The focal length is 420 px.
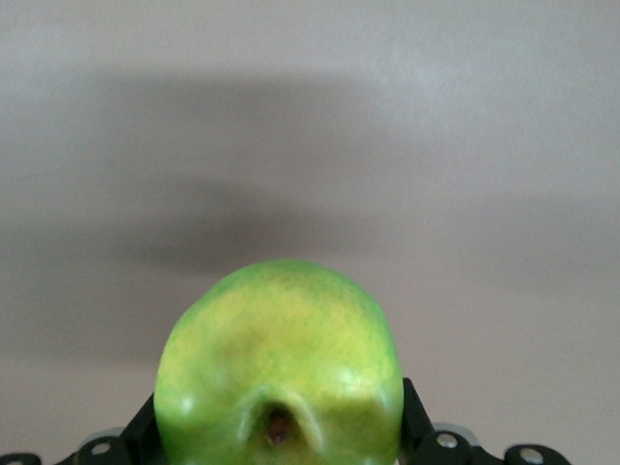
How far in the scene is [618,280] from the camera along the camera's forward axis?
344mm

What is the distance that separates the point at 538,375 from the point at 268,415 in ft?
1.160

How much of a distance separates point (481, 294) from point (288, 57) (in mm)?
250

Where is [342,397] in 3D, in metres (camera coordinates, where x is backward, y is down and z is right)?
(-0.113, 0.045, 0.009)

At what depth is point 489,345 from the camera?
14.56 inches

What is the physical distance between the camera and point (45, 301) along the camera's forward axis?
37.5 centimetres

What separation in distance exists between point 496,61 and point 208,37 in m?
0.207

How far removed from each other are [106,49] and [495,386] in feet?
1.428

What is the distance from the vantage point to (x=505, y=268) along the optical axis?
346 mm

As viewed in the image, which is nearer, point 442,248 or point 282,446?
point 282,446

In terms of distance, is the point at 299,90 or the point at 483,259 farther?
the point at 483,259

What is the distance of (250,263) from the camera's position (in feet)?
1.163

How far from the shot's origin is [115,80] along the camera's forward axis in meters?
0.312

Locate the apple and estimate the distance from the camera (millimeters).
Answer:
[279,384], 111 millimeters

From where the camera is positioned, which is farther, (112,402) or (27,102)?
(112,402)

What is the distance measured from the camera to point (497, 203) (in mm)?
328

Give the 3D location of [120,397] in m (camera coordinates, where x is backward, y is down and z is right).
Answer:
(-0.406, 0.164, -0.188)

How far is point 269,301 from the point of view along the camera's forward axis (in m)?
0.121
